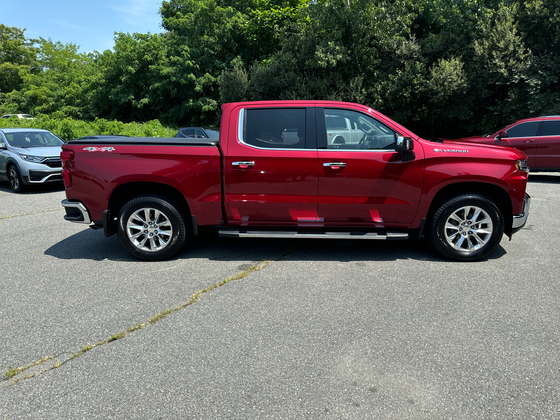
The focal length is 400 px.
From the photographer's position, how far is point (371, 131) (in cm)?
491

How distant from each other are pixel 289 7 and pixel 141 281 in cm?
2609

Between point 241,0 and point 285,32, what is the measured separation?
11941 millimetres

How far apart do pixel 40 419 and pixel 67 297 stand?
1826 mm

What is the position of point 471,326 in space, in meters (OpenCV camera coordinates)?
(1.60, 0.97, 3.38)

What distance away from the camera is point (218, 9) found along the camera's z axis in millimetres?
30844

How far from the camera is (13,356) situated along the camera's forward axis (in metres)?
2.98

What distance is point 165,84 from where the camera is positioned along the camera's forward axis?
31578 millimetres

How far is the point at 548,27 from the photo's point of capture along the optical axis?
735 inches

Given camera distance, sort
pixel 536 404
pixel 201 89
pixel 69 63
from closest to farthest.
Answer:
pixel 536 404 → pixel 201 89 → pixel 69 63

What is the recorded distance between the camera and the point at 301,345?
3.10 metres

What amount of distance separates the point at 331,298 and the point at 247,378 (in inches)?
57.5

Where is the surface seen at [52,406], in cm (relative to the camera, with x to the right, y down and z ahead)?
(-138, 119, 245)

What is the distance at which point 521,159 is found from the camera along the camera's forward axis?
4.87 m

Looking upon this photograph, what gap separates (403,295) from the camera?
3.98 metres

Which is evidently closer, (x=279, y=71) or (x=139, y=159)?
(x=139, y=159)

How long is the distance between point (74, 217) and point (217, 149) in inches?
80.1

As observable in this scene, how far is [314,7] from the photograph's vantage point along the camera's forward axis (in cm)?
2203

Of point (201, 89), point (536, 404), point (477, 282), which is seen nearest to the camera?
point (536, 404)

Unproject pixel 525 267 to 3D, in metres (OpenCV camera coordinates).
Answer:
(2.89, 0.68, 4.77)

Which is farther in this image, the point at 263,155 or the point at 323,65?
the point at 323,65

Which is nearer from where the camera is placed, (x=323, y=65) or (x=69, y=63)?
(x=323, y=65)

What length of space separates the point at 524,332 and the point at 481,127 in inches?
844
